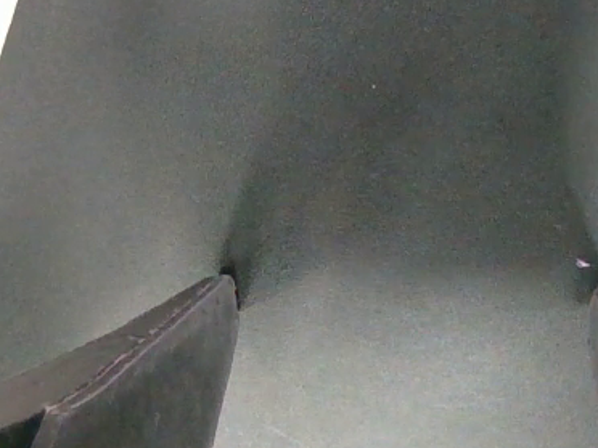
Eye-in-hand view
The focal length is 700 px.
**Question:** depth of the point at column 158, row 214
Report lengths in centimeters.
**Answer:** 15.2 cm.

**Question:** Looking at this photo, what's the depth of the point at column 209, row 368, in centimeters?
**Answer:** 13.7 cm.

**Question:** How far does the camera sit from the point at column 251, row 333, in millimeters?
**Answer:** 162 mm.

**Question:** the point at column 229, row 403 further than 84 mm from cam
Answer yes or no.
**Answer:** Yes.

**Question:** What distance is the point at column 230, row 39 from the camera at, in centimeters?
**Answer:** 13.4 cm.

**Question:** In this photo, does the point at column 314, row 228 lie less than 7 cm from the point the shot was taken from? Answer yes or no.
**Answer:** No.

